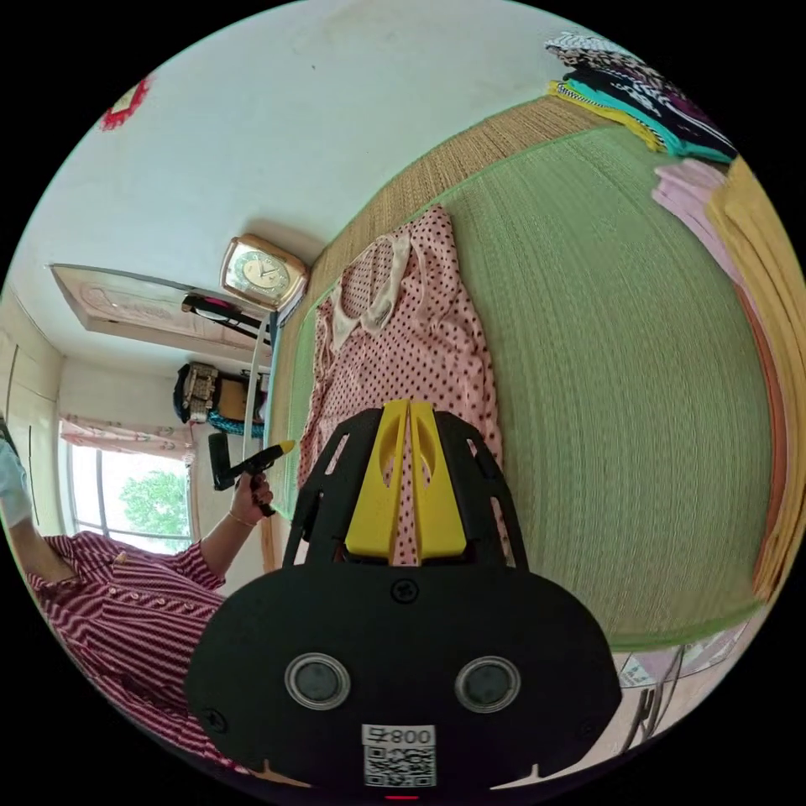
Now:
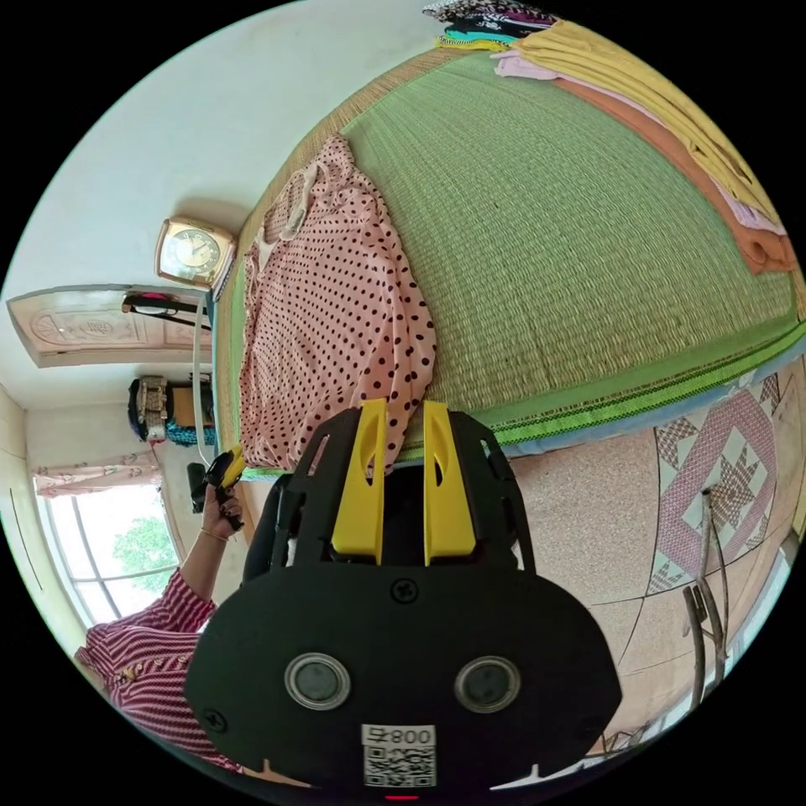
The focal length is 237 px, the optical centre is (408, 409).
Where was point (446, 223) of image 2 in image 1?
[550, 455]
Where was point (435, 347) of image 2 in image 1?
hidden
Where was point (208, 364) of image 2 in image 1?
[261, 367]
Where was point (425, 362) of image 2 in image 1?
hidden
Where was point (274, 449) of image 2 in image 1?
hidden
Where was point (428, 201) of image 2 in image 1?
[540, 408]
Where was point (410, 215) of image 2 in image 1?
[518, 415]
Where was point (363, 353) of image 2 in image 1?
hidden
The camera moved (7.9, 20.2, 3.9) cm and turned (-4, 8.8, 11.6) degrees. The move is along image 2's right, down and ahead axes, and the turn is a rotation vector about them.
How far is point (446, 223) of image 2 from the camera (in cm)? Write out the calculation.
In image 1: (550, 455)
Lens distortion: too large to triangulate
Estimated depth ≈ 20.6 cm
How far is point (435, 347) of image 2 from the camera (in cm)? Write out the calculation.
In image 1: hidden, so can't triangulate
Estimated depth ≈ 20.1 cm
